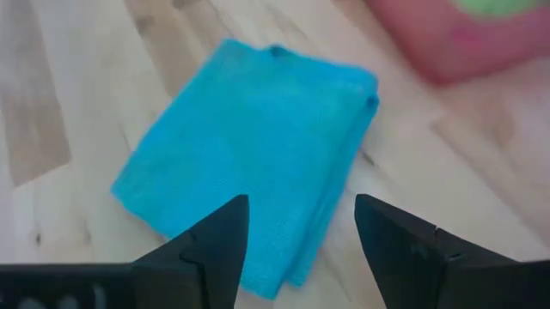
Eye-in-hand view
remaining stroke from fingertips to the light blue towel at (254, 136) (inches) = 3.3
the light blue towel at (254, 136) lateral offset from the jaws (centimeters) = 2.5 left
